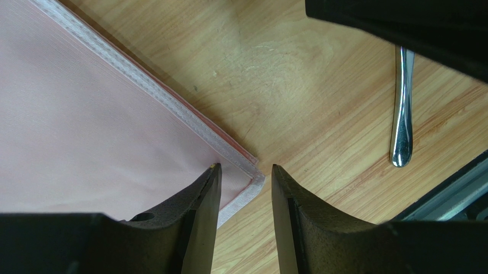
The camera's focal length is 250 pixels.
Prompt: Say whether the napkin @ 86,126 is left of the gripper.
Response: Yep.

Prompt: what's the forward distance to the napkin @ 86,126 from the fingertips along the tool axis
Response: 1.0 centimeters.

